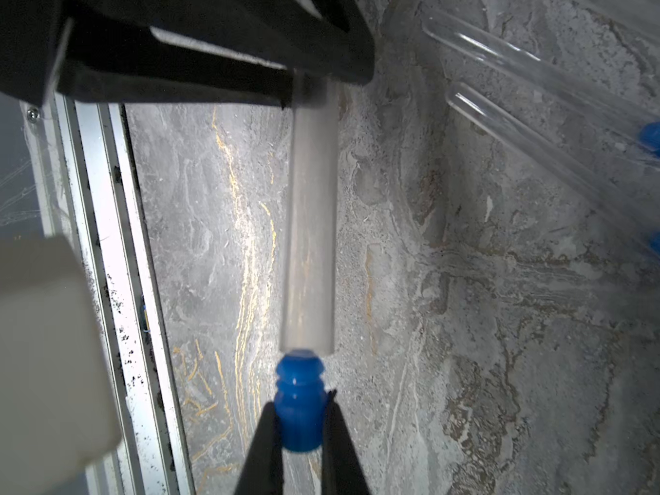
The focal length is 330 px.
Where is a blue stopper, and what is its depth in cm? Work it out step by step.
Position in the image: (298, 406)
Endpoints: (273, 401), (326, 401)
Span in the image = 326 - 273 = 53 px
Actual span ≈ 1.4 cm
Distance = focal length × actual span / span in the image = 330 × 1.4 / 53 = 8.7 cm
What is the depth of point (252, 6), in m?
0.064
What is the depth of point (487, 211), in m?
0.205
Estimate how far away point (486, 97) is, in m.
0.205
